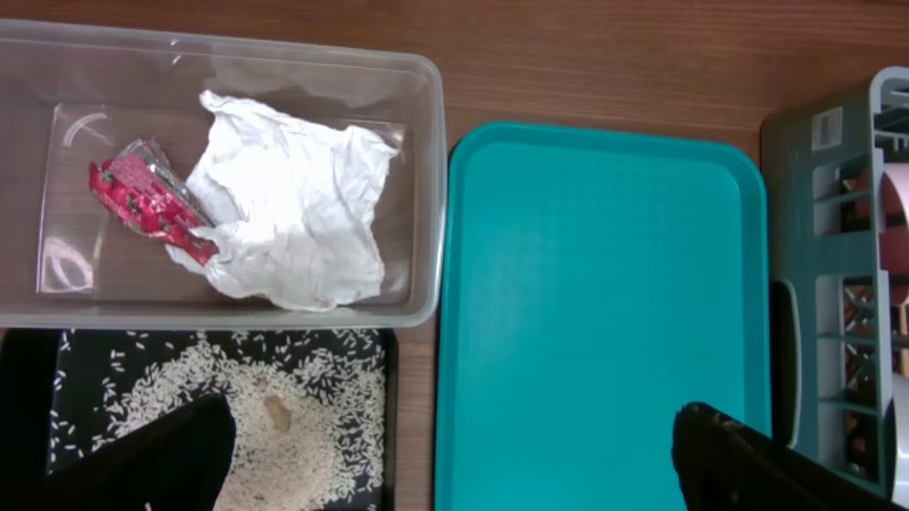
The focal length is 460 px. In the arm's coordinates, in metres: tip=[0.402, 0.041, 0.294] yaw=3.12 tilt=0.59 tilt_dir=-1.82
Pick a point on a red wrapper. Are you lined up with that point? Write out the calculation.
Red wrapper: at (134, 183)
Where the gripper would land: (401, 338)
Gap right in the image: about -0.204 m
Gap up in the image: about 0.114 m
Image right, in the arm's axes = (cos(yaw), sin(yaw)) = (cos(3.12), sin(3.12)) = (-1.000, 0.022)
Image up, in the arm's axes = (-sin(yaw), cos(yaw)) = (-0.022, -1.000)
Move = gap right * image right + gap up * image up = -0.204 * (-1.000, 0.022) + 0.114 * (-0.022, -1.000) = (0.201, -0.118) m
Goal = tip + move = (0.402, 0.041) + (0.201, -0.118) = (0.603, -0.077) m
Length of the move = sqrt(0.201^2 + (-0.118)^2) = 0.233 m
Lined up (within 0.02 m)? 0.233 >= 0.02, so no
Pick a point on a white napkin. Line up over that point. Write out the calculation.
White napkin: at (286, 182)
Where the gripper would land: (401, 338)
Gap right in the image: about -0.097 m
Gap up in the image: about 0.124 m
Image right, in the arm's axes = (cos(yaw), sin(yaw)) = (cos(3.12), sin(3.12)) = (-1.000, 0.022)
Image up, in the arm's axes = (-sin(yaw), cos(yaw)) = (-0.022, -1.000)
Move = gap right * image right + gap up * image up = -0.097 * (-1.000, 0.022) + 0.124 * (-0.022, -1.000) = (0.094, -0.126) m
Goal = tip + move = (0.402, 0.041) + (0.094, -0.126) = (0.496, -0.085) m
Length of the move = sqrt(0.094^2 + (-0.126)^2) = 0.157 m
Lined up already (within 0.02 m)? 0.157 >= 0.02, so no
